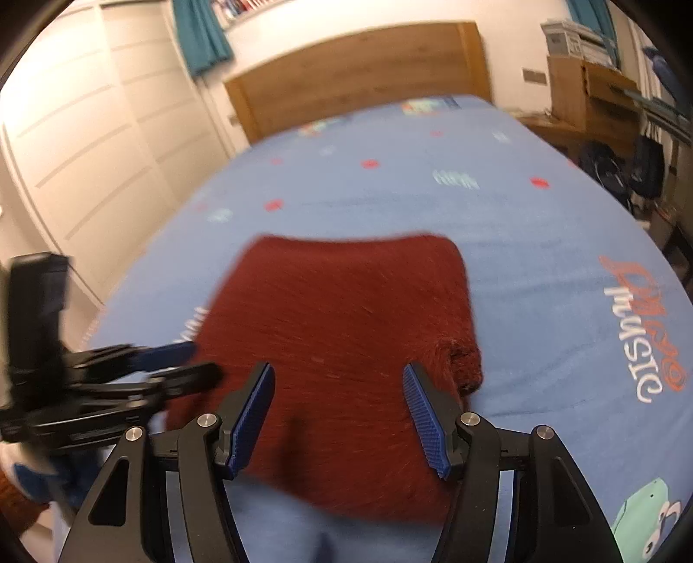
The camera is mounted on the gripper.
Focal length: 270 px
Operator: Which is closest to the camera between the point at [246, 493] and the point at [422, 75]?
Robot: The point at [246, 493]
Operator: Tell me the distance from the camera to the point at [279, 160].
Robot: 867 mm
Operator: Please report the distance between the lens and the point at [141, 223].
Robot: 1041 mm
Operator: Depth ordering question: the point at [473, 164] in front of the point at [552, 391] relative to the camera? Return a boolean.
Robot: False
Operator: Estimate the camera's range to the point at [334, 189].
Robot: 532 mm
